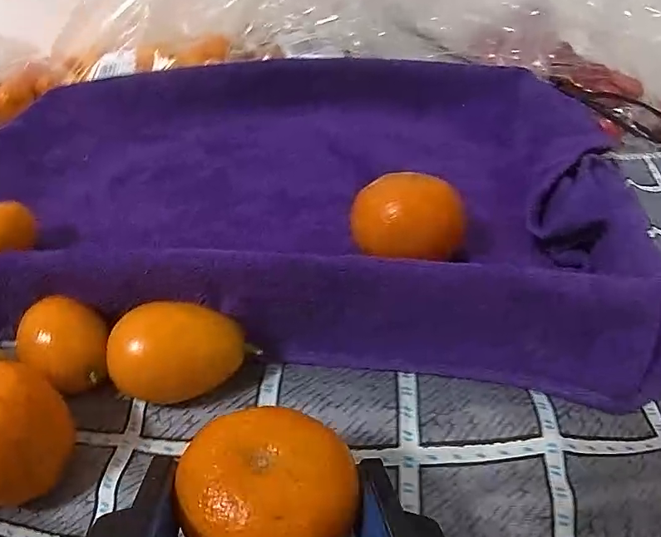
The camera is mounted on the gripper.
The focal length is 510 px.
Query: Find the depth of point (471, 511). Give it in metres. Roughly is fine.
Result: Roughly 0.12 metres.
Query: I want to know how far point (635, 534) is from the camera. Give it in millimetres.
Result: Roughly 106 millimetres.
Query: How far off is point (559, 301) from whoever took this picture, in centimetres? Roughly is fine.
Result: Roughly 14 centimetres.
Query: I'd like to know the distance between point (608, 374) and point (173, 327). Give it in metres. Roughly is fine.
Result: Roughly 0.13 metres.
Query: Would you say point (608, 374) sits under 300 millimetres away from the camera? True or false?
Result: True.
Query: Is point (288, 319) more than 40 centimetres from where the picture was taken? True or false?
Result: False.
